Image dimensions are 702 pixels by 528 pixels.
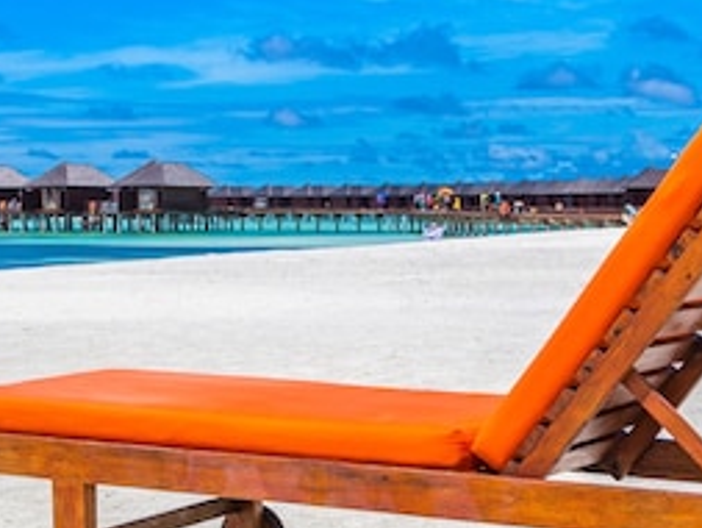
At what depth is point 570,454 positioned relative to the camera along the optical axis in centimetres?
335

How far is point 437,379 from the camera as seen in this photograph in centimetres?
847

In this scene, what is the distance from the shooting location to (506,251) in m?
28.1

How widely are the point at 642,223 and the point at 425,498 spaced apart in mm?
694

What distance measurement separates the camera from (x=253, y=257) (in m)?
25.7

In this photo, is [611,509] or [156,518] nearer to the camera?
[611,509]

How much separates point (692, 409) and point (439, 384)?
1440 mm

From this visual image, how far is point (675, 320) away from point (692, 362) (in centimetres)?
34

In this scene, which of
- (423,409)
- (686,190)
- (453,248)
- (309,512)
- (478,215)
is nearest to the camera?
(686,190)

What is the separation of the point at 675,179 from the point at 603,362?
0.37m

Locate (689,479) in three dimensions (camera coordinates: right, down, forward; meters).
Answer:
(0.76, 0.48, 3.61)

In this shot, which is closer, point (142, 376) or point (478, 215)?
point (142, 376)

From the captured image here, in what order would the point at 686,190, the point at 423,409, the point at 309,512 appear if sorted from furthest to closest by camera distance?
the point at 309,512 → the point at 423,409 → the point at 686,190

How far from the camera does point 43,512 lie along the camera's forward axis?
5067mm

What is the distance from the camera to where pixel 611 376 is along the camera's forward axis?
3.01 meters

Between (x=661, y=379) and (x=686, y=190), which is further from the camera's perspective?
(x=661, y=379)

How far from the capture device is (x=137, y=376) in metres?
4.11

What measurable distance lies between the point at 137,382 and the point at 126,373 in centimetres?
21

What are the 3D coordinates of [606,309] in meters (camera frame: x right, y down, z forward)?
(0.47, 0.08, 2.97)

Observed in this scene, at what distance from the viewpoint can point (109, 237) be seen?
74.9 meters

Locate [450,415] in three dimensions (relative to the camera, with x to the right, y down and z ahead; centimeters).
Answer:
(21, 32, 343)

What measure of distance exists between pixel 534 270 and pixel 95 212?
60.1 metres

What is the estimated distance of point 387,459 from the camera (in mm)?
3244
